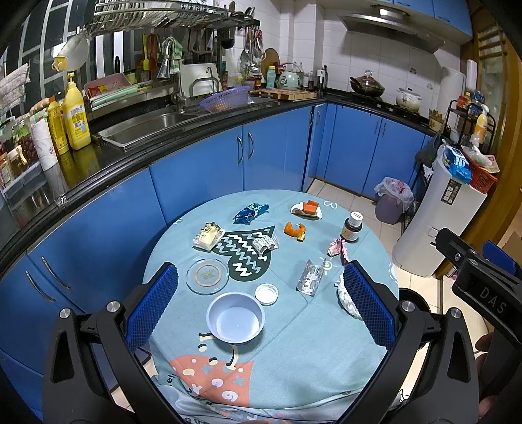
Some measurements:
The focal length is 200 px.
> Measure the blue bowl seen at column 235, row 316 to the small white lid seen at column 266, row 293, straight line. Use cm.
Approx. 7.4cm
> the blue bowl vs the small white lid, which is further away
The small white lid
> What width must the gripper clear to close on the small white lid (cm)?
Approx. 4.3cm
